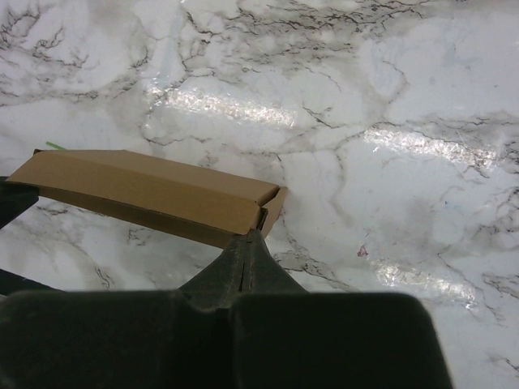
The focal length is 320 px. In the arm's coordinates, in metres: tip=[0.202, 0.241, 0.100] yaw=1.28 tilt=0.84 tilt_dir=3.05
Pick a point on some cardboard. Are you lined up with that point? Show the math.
Cardboard: pixel (206, 206)
Spot straight below the gripper: (277, 217)
Gap right in the picture ≈ -0.021 m
Gap up in the picture ≈ 0.015 m
Picture right, in the arm's axes = (cos(yaw), sin(yaw)) = (cos(1.28), sin(1.28)) = (0.287, 0.958)
Picture up, in the arm's axes = (-sin(yaw), cos(yaw)) = (-0.958, 0.287)
Move = gap right × picture right + gap up × picture up = -0.021 × (0.287, 0.958) + 0.015 × (-0.958, 0.287) = (-0.020, -0.016) m
Goal = tip + move = (0.202, 0.241) + (-0.020, -0.016) = (0.182, 0.225) m
Length of the move = √((-0.020)² + (-0.016)²) = 0.026 m
Lined up (within 0.02 m)? 0.026 ≥ 0.02, so no
